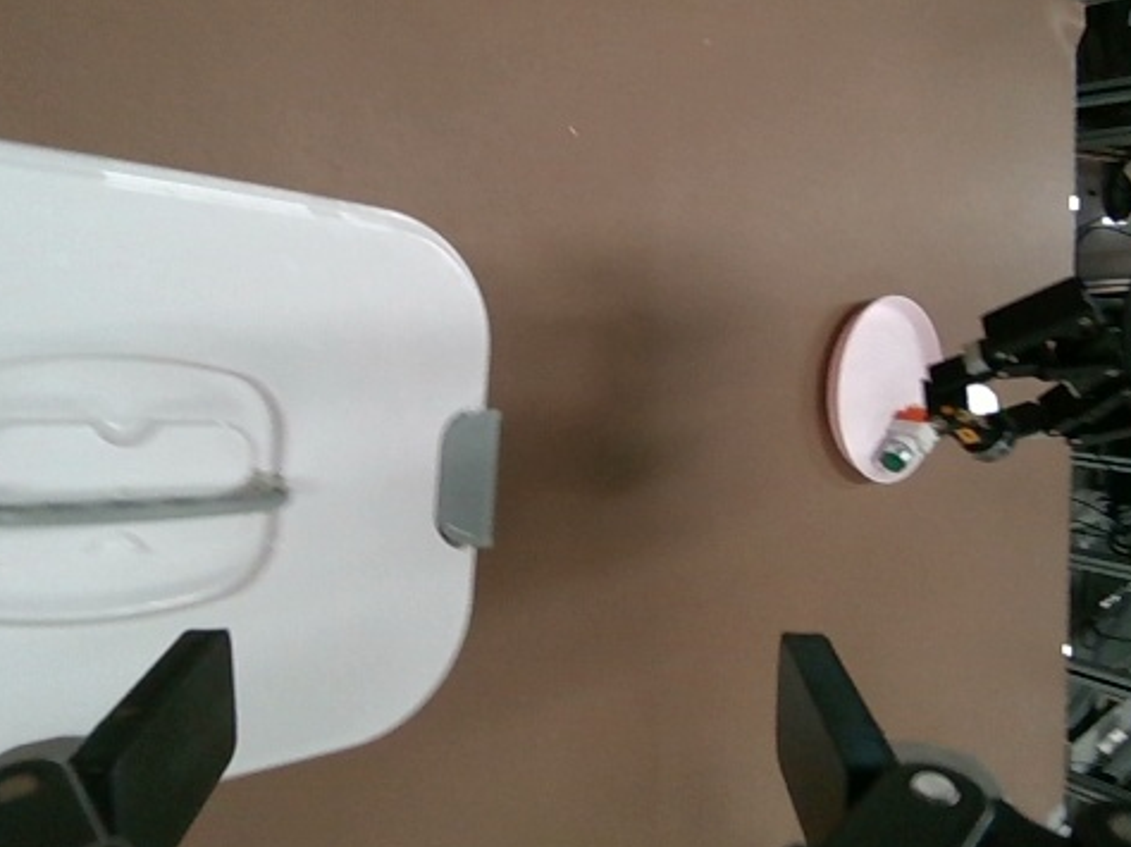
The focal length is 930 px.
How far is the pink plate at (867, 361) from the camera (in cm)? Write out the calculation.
Real size ~ 17.6 cm
Opposite edges: (854, 467), (904, 296)
Apparent size = sqrt((904 - 854)**2 + (467 - 296)**2) = 178 px
Depth = focal length * real size / apparent size = 930 * 17.6 / 178 = 92.0 cm
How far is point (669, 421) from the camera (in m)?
0.73
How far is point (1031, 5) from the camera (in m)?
1.09
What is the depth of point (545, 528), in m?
0.66
